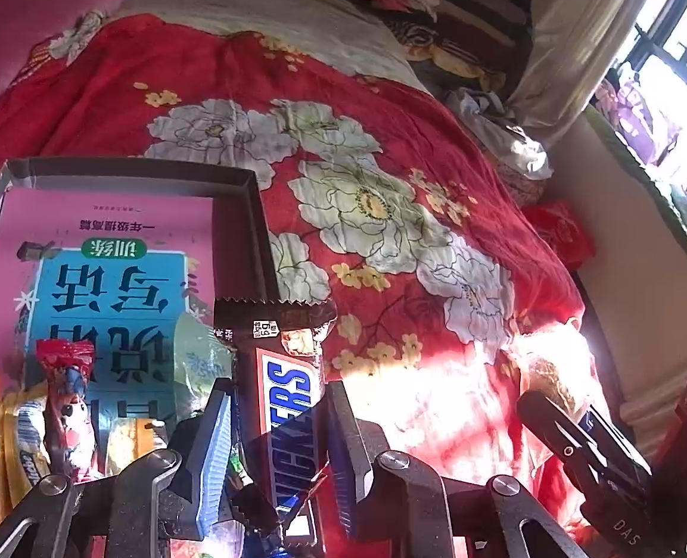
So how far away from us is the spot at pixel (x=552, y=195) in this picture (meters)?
1.557 m.
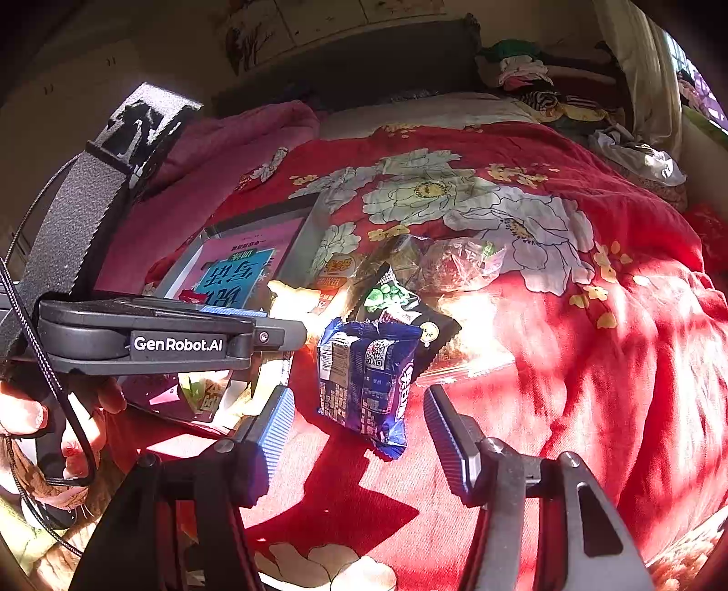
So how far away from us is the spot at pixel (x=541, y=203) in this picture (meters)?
0.206 m.
